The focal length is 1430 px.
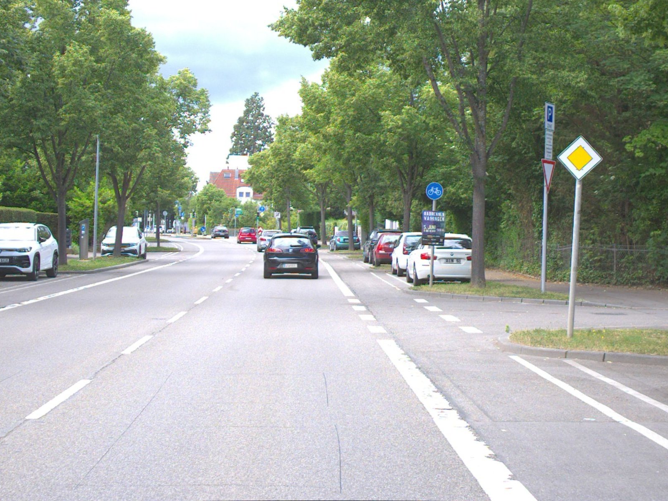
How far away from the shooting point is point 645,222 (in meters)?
39.7

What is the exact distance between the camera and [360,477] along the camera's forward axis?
8.90m

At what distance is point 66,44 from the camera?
49311 millimetres

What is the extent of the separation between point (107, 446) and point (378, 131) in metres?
43.5

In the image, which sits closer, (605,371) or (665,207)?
(605,371)

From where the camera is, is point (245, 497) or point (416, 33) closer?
point (245, 497)

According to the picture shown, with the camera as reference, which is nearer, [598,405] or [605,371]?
[598,405]

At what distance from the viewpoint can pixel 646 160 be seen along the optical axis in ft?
120

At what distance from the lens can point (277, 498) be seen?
812 cm

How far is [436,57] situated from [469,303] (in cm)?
567

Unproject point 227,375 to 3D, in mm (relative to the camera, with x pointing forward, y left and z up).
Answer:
(15068, 1125, -1309)

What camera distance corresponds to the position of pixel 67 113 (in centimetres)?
4747

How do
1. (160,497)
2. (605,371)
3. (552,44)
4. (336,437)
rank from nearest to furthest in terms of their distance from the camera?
(160,497), (336,437), (605,371), (552,44)

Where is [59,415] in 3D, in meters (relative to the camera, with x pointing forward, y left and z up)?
(11.64, 2.24, -1.34)

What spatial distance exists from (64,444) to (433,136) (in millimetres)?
41770

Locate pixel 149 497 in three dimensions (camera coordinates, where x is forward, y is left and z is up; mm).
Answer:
(8176, 1054, -1405)

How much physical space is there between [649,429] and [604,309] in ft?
58.3

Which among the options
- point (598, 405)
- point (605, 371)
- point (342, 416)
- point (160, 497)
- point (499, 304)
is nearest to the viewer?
point (160, 497)

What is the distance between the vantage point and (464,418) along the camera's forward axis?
464 inches

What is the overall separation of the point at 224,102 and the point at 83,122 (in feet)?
60.9

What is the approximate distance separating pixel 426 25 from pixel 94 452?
24.4 metres

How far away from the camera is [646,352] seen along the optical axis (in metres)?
17.0

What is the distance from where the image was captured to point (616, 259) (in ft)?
123
